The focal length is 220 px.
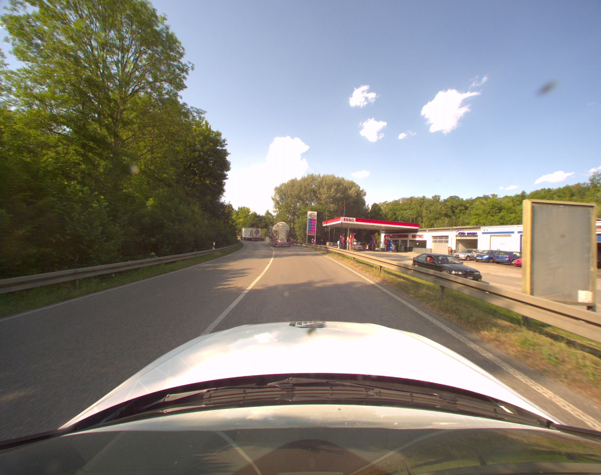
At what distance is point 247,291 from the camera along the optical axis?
6.47 m

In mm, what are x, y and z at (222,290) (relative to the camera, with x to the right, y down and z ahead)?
(-2409, 1564, 6593)

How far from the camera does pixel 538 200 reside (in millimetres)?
4246

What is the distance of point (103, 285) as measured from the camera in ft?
23.3

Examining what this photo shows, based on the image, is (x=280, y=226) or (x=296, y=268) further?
(x=280, y=226)

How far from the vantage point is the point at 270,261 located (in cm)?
1433

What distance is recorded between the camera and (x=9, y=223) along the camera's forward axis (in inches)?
237

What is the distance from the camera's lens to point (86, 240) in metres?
7.98

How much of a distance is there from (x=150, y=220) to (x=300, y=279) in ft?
45.9

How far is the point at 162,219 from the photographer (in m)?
16.4

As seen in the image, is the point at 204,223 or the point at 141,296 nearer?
the point at 141,296

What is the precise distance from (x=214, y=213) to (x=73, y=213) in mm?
30287

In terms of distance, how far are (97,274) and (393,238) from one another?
4855cm

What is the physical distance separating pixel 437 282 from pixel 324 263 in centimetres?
820

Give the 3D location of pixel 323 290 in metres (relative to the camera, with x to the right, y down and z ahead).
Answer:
(0.54, 1.55, 6.55)

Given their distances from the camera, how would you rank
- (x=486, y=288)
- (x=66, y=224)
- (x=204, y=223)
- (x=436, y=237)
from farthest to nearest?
(x=436, y=237), (x=204, y=223), (x=66, y=224), (x=486, y=288)

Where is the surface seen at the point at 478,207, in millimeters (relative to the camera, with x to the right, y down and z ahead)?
(54782, -8862, 70890)

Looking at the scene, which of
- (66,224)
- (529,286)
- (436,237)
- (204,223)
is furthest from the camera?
(436,237)

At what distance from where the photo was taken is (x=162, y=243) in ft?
47.4

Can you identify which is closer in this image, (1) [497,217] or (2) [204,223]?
(2) [204,223]

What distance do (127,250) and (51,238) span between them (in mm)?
5487

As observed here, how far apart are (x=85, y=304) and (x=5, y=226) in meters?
3.90

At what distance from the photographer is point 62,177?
812 centimetres
